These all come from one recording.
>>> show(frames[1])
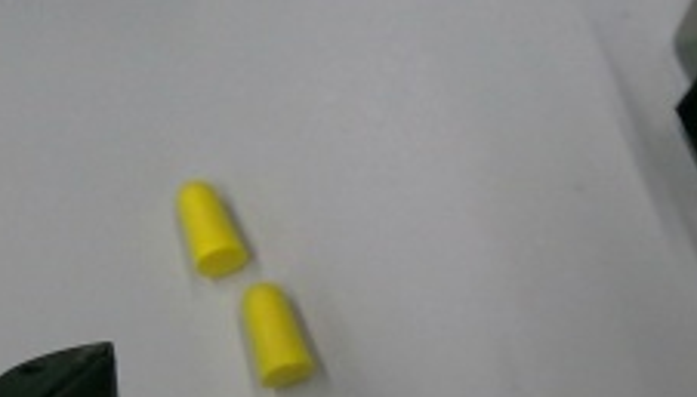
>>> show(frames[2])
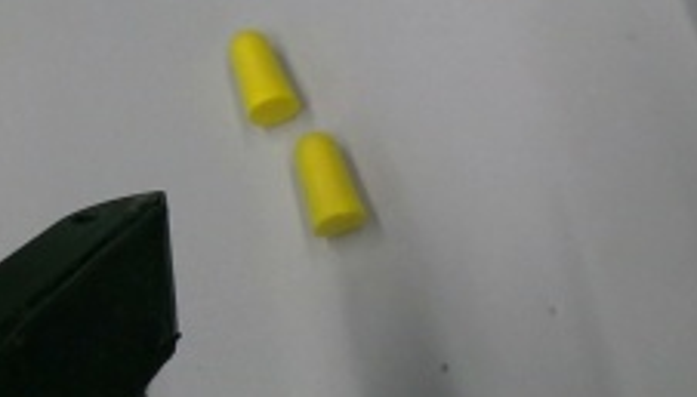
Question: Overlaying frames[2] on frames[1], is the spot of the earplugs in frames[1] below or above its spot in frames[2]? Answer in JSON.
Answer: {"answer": "below"}

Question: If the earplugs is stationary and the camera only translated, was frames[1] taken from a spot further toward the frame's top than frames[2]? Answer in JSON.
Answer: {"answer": "yes"}

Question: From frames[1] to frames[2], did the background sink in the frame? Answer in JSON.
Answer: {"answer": "no"}

